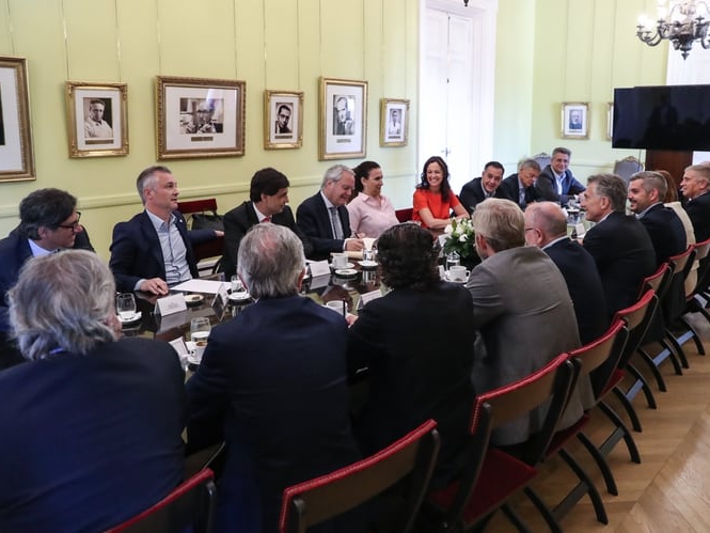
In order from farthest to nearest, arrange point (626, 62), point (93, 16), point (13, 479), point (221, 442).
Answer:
point (626, 62) > point (93, 16) > point (221, 442) > point (13, 479)

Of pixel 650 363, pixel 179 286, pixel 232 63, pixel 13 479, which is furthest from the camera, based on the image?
pixel 232 63

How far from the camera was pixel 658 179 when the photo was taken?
4.82 meters

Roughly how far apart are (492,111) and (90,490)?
30.2ft

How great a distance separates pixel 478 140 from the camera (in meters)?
9.83

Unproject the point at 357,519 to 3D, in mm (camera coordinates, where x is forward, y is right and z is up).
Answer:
(1941, 6, -742)

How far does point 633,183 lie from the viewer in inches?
195

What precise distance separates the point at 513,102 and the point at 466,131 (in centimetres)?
110

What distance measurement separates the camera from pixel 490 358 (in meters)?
2.71

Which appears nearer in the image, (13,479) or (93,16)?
(13,479)

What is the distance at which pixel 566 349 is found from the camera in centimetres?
269

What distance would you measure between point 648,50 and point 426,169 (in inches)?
204

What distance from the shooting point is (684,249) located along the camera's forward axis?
454cm

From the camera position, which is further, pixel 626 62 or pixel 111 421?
pixel 626 62

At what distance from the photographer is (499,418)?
6.67 ft

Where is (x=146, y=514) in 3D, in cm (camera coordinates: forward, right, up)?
(138, -44, -52)

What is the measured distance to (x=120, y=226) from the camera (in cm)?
373

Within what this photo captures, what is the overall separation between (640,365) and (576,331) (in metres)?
2.46

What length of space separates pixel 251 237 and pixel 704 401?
11.4ft

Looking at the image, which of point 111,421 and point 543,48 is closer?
point 111,421

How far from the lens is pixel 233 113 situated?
639 centimetres

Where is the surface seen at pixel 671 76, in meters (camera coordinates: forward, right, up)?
(9.13, 4.35, 2.62)

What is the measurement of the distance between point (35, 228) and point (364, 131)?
5.29 meters
